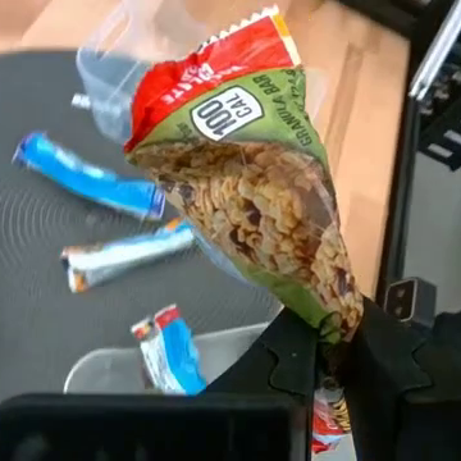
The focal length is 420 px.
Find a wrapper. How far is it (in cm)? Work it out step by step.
Pixel: (226, 146)
Endpoints: (179, 208), (327, 169)
Size in the image = sqrt((327 - 179)^2 + (208 - 169)^2) = 153 px
Actual size: about 3.2 cm
Depth = focal length * actual size / size in the image = 420 * 3.2 / 153 = 8.8 cm
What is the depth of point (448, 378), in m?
0.06
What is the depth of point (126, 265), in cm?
34.2
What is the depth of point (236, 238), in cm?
8.4
